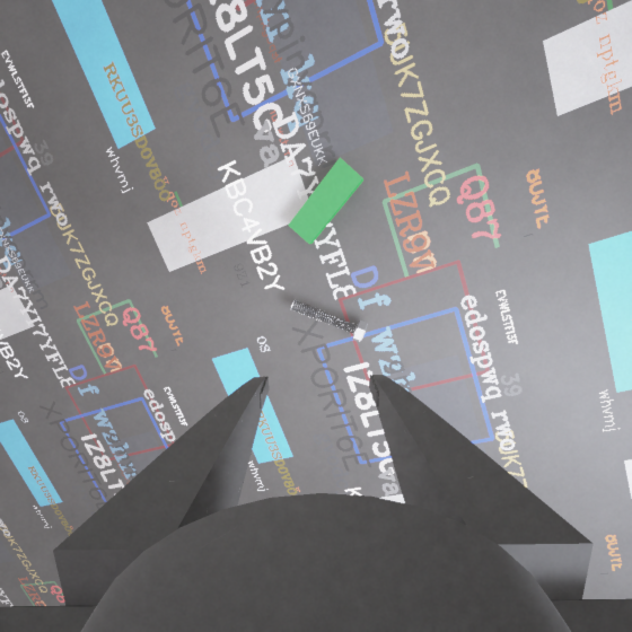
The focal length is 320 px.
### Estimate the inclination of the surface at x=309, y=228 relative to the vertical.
90 degrees

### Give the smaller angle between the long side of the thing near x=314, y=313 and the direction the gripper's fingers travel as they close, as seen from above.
21 degrees

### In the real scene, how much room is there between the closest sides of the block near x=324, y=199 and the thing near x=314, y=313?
37mm

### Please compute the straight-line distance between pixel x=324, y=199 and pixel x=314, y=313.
70mm

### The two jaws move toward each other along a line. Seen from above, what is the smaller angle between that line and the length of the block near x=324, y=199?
49 degrees

